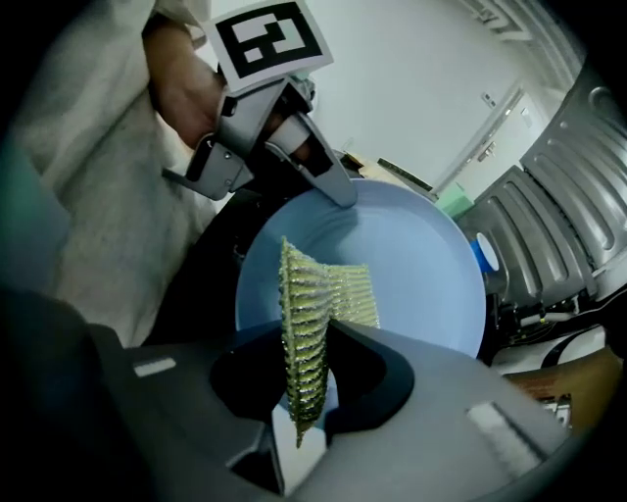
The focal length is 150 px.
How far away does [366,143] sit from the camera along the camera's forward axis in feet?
5.213

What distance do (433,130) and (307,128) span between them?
213.7 centimetres

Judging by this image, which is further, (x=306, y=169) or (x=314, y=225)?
(x=314, y=225)

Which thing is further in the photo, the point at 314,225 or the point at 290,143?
the point at 314,225

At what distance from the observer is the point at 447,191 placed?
0.855ft

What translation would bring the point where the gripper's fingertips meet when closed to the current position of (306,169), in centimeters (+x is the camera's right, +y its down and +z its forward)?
(-0.2, -11.8, 0.9)

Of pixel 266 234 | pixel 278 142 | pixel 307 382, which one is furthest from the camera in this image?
pixel 266 234

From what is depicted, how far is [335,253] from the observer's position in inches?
6.91

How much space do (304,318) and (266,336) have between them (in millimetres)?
22

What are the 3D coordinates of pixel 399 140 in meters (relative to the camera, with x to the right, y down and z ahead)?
(0.995, -1.283, 1.422)

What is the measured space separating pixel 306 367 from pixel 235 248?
134 millimetres

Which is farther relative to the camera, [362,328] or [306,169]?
[306,169]

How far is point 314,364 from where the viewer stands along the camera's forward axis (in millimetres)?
73

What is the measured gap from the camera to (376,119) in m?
1.313

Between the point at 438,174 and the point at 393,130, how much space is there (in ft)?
2.764

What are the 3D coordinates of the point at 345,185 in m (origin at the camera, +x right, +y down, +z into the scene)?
(0.028, -0.060, 0.137)

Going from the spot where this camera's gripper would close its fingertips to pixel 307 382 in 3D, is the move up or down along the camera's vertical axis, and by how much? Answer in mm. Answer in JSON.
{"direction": "down", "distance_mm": 25}

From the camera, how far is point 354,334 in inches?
2.87

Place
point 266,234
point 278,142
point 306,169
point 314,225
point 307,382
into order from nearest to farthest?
1. point 307,382
2. point 278,142
3. point 306,169
4. point 266,234
5. point 314,225

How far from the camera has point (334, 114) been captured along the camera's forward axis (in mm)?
1397

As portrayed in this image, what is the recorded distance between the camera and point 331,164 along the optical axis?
0.378 feet

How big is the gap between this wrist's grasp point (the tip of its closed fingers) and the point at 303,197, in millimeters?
117

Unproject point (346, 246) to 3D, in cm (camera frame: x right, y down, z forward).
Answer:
(3.6, -0.1, 17.6)

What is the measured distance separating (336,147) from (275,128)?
6.872 ft

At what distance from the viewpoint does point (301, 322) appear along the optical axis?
0.244ft

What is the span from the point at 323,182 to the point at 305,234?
61 mm

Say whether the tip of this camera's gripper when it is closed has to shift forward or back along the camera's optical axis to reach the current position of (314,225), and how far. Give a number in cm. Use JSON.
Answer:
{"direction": "forward", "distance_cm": 6.2}
